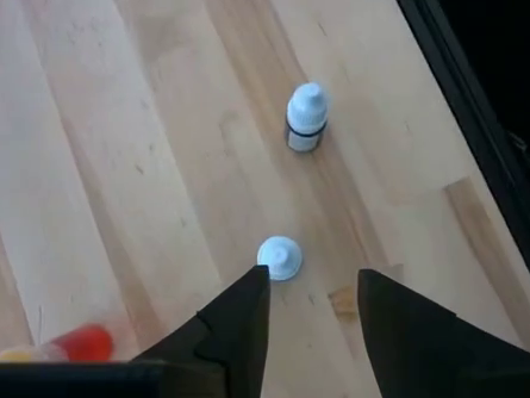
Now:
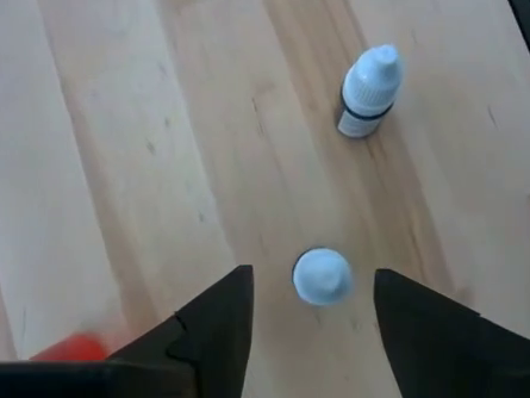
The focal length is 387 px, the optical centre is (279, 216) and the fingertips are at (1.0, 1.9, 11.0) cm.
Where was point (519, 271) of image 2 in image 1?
[439, 248]
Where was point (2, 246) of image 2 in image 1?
[19, 256]
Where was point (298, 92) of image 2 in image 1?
[254, 118]
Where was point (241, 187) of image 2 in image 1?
[214, 196]
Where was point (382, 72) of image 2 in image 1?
[312, 101]
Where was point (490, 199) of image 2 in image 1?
[411, 193]
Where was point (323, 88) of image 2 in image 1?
[275, 114]
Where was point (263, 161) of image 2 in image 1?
[232, 174]
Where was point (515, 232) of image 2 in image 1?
[433, 219]
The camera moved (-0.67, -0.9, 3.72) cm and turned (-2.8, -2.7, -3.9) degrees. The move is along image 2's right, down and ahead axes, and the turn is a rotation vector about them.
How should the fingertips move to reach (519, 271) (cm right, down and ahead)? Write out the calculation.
Same point in image 1: (439, 248)
Lens distortion: small
Corrected for the turn = (439, 248) rotated by (2.8, 2.7, 3.9) degrees = (458, 241)
Shift in x = 458 − 519 = -61 px
Pixels from centre = 458 − 279 = 179 px
Depth = (focal length × move right − pixels from centre × move ahead) / shift = (387 × (-0.67) − 179 × 3.72) / (-61) = (-259.29 − 665.88) / (-61) = -925.17 / (-61) = 15.2 cm
Right of the camera = (x − centre x) × depth / focal length = (519 − 279) × 15.2 / 387 = 9.4 cm
Down from the camera = (y − centre y) × depth / focal length = (271 − 216) × 15.2 / 387 = 2.2 cm
Offset = (right, down, depth) − fingertips = (9.4, 2.2, 15.2) − (1.0, 1.9, 11.0) = (8.4, 0.3, 4.2) cm
Is that point where the fingertips would close? no
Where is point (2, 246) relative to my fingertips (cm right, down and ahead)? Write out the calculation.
Same point in image 1: (19, 256)
Lens distortion: small
Corrected for the turn = (19, 256) rotated by (2.8, 2.7, 3.9) degrees = (44, 220)
Shift in x = 44 − 2 = 42 px
Pixels from centre = 44 − 279 = -235 px
Depth = (focal length × move right − pixels from centre × move ahead) / shift = (387 × (-0.67) − (-235) × 3.72) / 42 = (-259.29 − (-874.2)) / 42 = 614.91 / 42 = 14.6 cm
Right of the camera ≈ -10.6 cm
Down from the camera ≈ 1.1 cm
Offset = (right, down, depth) − fingertips = (-10.6, 1.1, 14.6) − (1.0, 1.9, 11.0) = (-11.6, -0.8, 3.6) cm
Is that point where the fingertips would close? no
